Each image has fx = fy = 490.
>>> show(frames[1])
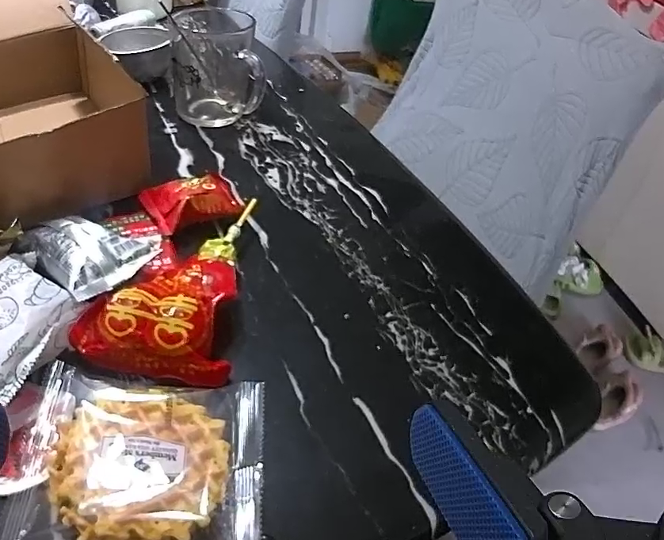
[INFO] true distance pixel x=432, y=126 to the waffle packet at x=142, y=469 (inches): 28.6
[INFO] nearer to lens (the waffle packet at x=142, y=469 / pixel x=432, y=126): waffle packet at x=142, y=469
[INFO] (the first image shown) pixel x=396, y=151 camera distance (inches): 33.0
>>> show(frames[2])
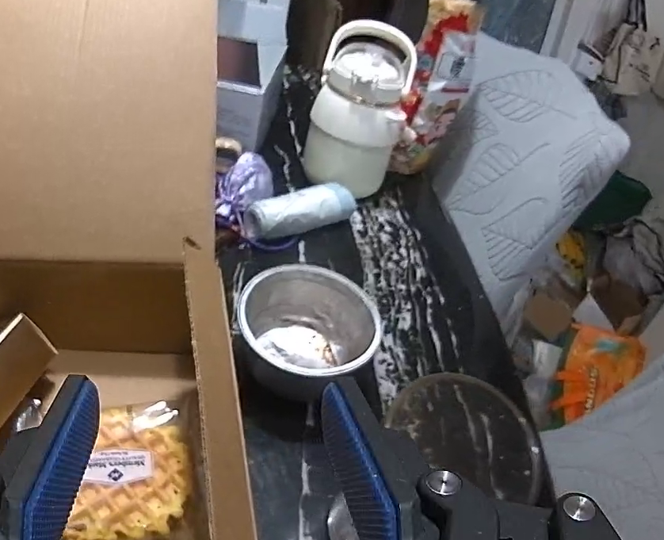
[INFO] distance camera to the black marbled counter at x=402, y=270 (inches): 19.1
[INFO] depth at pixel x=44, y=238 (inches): 9.7
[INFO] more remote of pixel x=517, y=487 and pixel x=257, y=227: pixel x=257, y=227
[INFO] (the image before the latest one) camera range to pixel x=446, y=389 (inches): 12.1
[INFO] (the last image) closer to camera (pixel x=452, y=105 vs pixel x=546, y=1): pixel x=452, y=105
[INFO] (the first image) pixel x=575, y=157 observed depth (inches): 25.0
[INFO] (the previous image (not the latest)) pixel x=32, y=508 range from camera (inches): 7.7
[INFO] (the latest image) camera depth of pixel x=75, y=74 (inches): 9.9
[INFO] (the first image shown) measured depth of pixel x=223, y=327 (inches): 12.1
